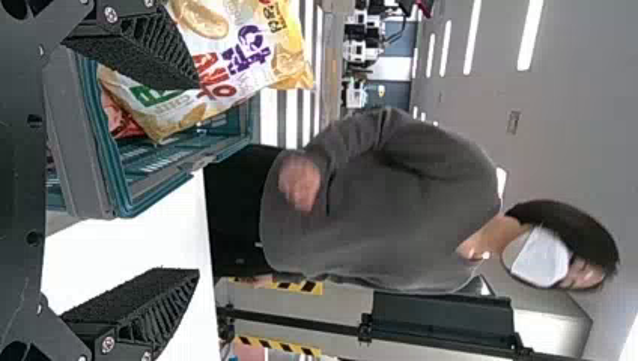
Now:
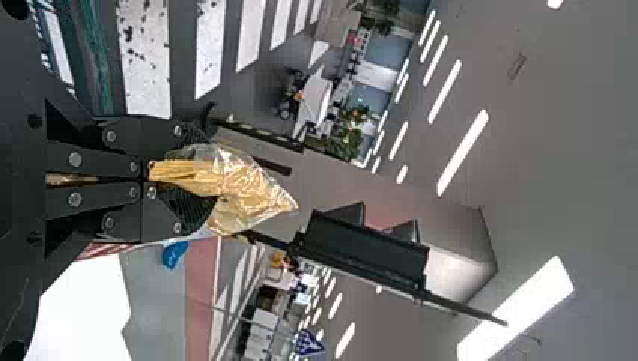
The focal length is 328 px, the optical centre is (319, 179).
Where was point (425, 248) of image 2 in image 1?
[504, 301]
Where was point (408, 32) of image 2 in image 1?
hidden
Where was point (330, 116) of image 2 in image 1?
hidden
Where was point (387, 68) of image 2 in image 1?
hidden
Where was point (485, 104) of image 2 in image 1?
[498, 163]
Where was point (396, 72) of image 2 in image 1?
hidden
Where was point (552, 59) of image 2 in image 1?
[545, 105]
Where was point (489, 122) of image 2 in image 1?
[509, 176]
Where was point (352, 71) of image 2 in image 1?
hidden
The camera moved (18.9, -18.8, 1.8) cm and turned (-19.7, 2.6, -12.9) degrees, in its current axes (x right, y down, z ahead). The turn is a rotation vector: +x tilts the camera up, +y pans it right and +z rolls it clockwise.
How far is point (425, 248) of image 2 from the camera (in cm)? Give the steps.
Match in image 1: (504, 301)
Lens distortion: small
With the camera's turn undone = (504, 301) rotated by (19.7, -2.6, 12.9) degrees = (455, 215)
Parallax in y = 215 - 248 = -33 px
Pixels from centre = 215 - 179 = 36 px
Depth = (focal length * move down - pixels from centre * move ahead) / parallax = (328 * (-18.8) - 36 * 1.8) / (-33) = (-6166.4 - 64.8) / (-33) = -6231.2 / (-33) = 188.8 cm
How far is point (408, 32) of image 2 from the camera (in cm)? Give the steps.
Match in image 1: hidden, so can't triangulate
Estimated depth: about 1286.0 cm
